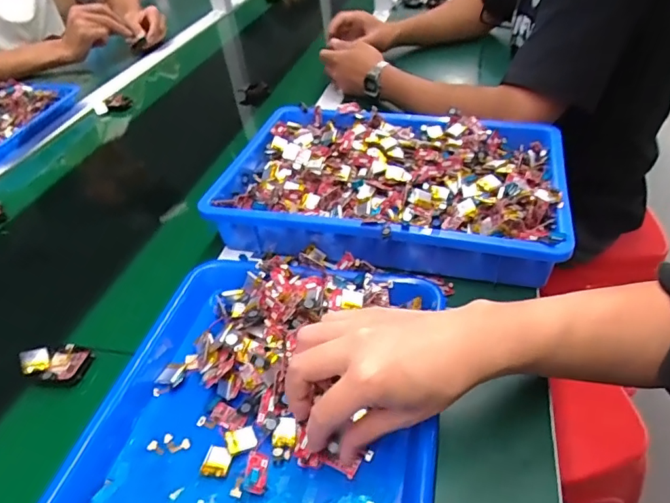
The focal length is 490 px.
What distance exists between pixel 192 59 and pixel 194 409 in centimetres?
117.4

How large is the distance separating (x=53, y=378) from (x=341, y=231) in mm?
280

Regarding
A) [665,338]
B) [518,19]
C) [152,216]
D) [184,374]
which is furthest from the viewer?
[152,216]

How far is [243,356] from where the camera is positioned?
0.398 m

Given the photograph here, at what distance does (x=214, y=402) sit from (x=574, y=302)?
0.293m

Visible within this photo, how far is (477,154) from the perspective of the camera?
0.539 m

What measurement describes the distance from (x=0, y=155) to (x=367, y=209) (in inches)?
22.31

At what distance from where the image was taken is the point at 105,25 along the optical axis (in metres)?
0.985

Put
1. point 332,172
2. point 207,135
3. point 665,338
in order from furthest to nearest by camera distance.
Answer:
point 207,135 > point 332,172 > point 665,338

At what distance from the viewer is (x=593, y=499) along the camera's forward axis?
25.94 inches

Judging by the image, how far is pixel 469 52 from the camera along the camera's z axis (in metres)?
1.003

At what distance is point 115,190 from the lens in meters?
1.340

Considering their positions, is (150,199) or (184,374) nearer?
(184,374)

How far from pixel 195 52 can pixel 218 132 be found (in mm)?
247

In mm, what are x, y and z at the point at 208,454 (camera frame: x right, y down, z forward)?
(-92, 148, 365)

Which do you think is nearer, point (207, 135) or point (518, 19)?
point (518, 19)

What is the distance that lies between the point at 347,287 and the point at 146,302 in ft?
3.092

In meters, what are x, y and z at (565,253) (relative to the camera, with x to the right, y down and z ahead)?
(0.205, 0.001, 0.420)

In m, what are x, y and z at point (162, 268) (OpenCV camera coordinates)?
(-0.428, 0.041, 1.258)

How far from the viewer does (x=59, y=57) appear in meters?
0.990

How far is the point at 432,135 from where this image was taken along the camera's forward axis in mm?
617

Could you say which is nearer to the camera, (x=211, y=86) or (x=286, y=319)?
(x=286, y=319)

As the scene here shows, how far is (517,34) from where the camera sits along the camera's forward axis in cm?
78.7
